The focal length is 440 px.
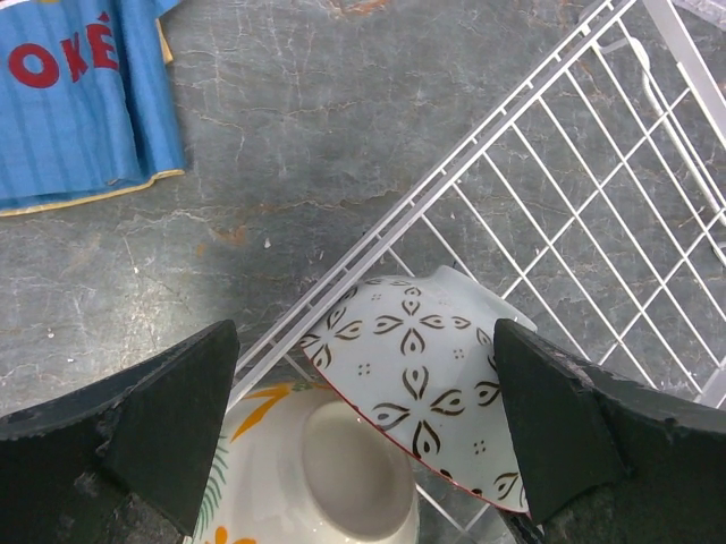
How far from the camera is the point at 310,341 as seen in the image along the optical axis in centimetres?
16.2

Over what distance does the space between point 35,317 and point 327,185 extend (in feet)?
0.57

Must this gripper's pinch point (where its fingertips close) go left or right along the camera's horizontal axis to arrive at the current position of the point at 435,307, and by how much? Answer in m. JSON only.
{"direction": "right", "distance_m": 0.025}

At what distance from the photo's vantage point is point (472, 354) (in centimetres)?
14.4

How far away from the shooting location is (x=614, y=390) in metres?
0.09

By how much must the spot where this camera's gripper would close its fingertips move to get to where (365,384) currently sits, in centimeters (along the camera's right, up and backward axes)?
(0.1, -1.7, 1.0)

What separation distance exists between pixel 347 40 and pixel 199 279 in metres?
0.17

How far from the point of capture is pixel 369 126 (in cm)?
27.9

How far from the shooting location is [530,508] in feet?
0.38

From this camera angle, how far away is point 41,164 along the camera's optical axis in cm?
20.7

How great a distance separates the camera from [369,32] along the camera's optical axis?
0.28 m

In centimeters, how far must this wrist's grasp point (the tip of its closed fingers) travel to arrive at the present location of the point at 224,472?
6.9

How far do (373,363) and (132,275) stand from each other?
0.549 ft

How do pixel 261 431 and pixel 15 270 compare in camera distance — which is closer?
pixel 261 431

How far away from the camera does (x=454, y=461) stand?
13.1cm

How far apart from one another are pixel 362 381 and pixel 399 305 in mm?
31

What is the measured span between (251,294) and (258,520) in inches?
5.64

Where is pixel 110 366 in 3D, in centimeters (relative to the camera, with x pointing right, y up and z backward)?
(-14.2, -5.2, -24.1)

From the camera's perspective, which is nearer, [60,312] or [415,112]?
[60,312]

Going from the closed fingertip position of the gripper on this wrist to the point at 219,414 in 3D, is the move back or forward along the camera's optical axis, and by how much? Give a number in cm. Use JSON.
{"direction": "back", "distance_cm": 1.9}

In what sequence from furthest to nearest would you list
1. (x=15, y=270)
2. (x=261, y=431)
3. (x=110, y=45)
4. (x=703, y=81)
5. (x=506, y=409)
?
(x=703, y=81)
(x=15, y=270)
(x=110, y=45)
(x=261, y=431)
(x=506, y=409)

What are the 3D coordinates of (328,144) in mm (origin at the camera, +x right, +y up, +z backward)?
(-26, 78, -272)

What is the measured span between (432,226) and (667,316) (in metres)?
0.23

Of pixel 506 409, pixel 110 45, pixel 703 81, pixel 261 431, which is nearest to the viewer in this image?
pixel 506 409

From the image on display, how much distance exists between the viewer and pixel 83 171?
0.21m

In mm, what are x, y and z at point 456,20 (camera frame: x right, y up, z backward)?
(58, 168, -294)

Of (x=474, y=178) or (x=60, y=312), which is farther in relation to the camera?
(x=474, y=178)
